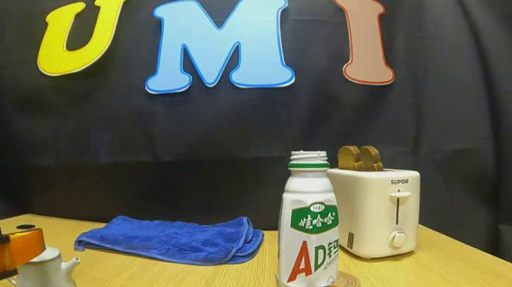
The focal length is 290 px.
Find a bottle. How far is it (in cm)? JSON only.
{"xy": [307, 245], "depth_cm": 24.7}
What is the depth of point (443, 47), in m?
0.61
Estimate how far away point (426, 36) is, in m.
0.64
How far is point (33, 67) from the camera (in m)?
0.65
